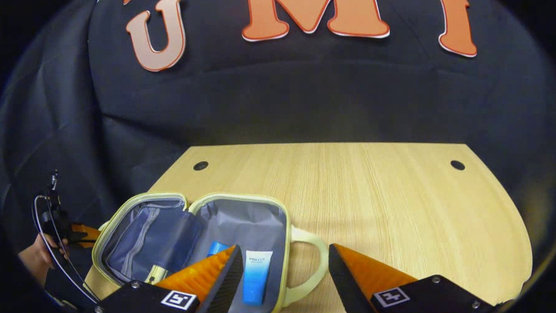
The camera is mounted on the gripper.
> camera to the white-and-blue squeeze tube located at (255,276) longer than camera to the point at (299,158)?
no
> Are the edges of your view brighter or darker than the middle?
Darker, especially in the corners
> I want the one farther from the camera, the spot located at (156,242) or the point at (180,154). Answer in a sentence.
That's the point at (180,154).
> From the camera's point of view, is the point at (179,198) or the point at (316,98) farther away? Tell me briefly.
Looks like the point at (316,98).
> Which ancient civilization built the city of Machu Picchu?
The Inca built Machu Picchu in the Andes of present-day Peru.
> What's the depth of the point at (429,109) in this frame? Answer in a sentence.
The camera is 440mm from the point at (429,109).
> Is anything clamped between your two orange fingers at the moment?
No, they're open with nothing between them
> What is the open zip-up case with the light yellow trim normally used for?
Carrying toiletries or small personal items
